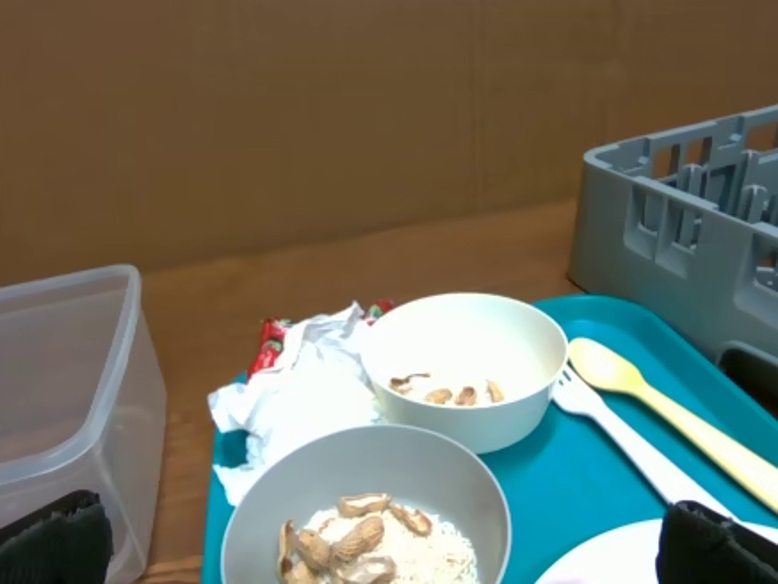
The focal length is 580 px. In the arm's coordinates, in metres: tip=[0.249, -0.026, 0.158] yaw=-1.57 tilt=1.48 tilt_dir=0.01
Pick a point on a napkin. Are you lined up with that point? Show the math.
Napkin: pixel (307, 397)
Spot straight below the gripper: below the image
Gap right in the image ≈ -0.056 m
Gap up in the image ≈ 0.188 m
Image right, in the arm's axes = (cos(yaw), sin(yaw)) = (cos(-1.57), sin(-1.57)) = (0.001, -1.000)
Image up, in the arm's axes = (-sin(yaw), cos(yaw)) = (1.000, 0.001)
Move = gap right * image right + gap up * image up = -0.056 * (0.001, -1.000) + 0.188 * (1.000, 0.001) = (0.188, 0.056) m
New position = tip + move = (0.249, -0.026) + (0.188, 0.056) = (0.437, 0.030) m
Length of the move = sqrt(0.188^2 + 0.056^2) = 0.196 m
Lined up (within 0.02 m)? 0.196 >= 0.02, so no
